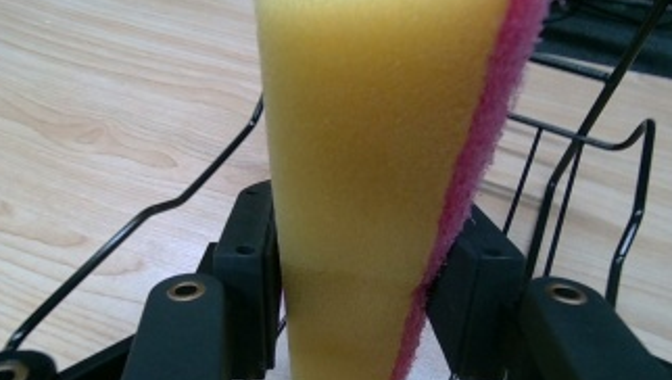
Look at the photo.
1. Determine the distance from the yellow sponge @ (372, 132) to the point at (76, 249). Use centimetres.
19.7
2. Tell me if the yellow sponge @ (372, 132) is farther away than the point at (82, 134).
no
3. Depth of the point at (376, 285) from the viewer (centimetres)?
7.4
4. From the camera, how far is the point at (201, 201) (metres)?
0.221
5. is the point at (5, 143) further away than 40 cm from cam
no
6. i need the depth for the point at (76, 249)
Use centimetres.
20.1
